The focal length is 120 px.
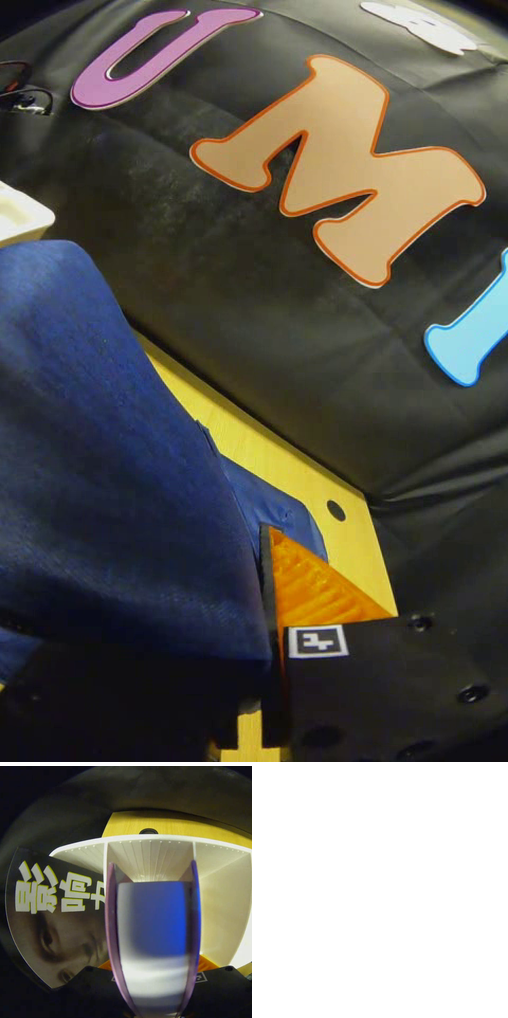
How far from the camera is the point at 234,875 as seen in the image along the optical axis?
109 millimetres

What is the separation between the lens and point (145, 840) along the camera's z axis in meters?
0.095

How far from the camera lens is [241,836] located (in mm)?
231

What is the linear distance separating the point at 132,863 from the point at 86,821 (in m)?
0.323

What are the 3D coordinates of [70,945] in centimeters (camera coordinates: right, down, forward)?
(-6.7, 6.3, 10.5)

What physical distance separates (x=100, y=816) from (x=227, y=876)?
1.456 feet

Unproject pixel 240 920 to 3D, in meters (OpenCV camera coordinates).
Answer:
(0.150, 0.045, 0.093)

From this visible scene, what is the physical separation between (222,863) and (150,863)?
11.3cm

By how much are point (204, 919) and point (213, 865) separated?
0.159 metres

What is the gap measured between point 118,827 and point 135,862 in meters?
0.291

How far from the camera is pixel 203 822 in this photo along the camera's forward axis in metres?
0.275

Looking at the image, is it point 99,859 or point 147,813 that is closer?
point 99,859

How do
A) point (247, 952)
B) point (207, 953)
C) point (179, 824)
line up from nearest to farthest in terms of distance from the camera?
point (247, 952), point (207, 953), point (179, 824)

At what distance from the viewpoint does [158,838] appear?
3.59 inches

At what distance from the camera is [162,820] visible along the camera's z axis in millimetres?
311

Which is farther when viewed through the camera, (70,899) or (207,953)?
(207,953)

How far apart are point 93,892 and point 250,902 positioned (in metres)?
0.204

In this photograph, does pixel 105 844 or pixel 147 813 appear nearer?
pixel 105 844

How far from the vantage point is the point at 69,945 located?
0.103 metres

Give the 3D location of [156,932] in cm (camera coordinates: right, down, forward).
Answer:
(1.6, 2.6, 5.9)

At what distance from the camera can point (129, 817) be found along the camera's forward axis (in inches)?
13.36

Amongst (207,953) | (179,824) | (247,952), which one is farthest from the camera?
(179,824)

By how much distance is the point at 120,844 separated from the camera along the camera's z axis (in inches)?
4.05
